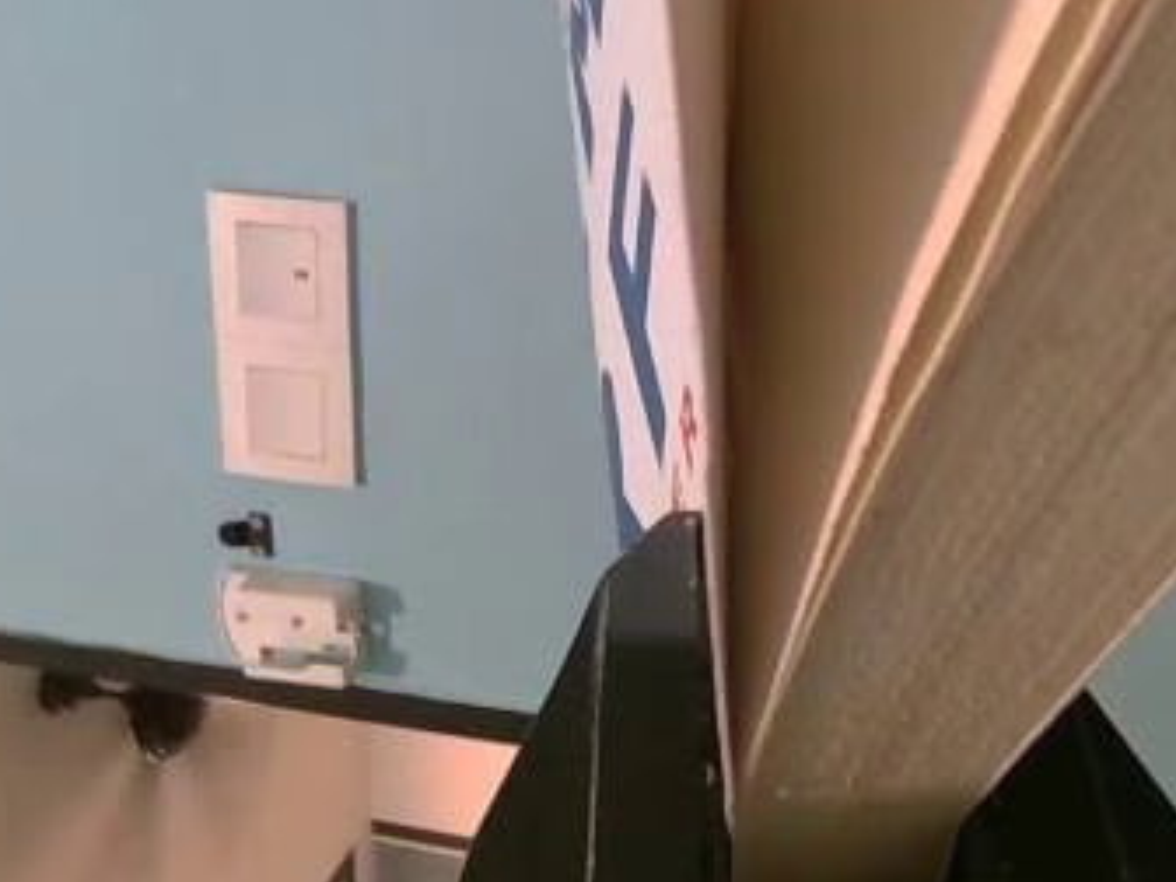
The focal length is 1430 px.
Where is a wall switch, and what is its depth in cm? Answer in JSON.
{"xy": [288, 337], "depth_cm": 75.6}
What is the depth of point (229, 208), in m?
0.748
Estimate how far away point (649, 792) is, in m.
0.068
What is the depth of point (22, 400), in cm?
80.3
